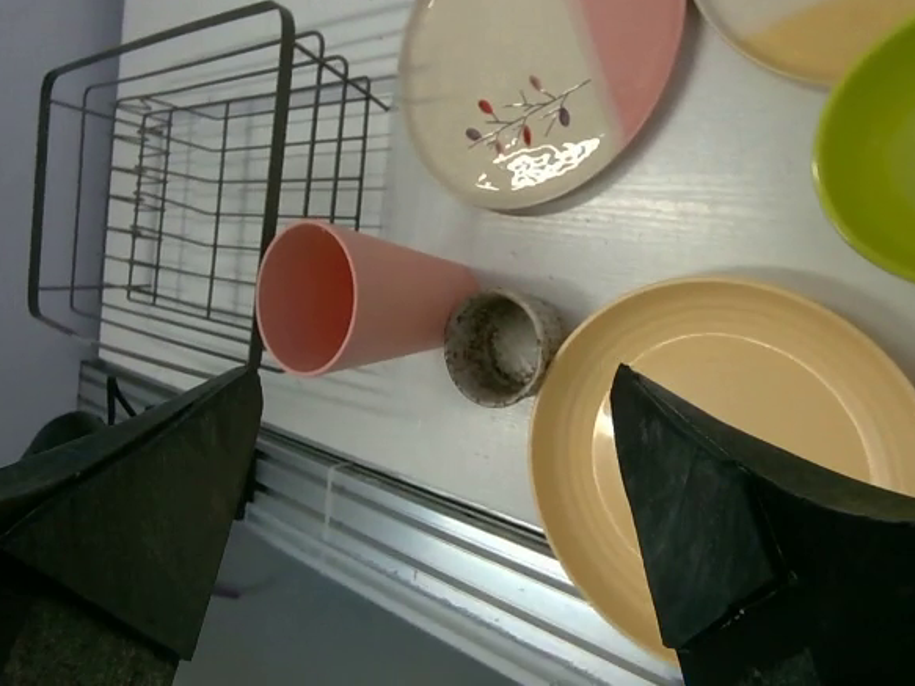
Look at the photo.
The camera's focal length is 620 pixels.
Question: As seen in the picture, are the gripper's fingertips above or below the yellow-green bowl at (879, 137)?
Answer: below

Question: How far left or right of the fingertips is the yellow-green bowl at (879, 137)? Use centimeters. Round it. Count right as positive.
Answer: 18

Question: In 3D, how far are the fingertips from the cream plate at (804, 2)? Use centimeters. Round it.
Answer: 28

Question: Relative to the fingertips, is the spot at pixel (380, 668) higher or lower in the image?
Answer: lower

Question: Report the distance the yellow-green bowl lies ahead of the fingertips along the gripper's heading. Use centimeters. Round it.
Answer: 14

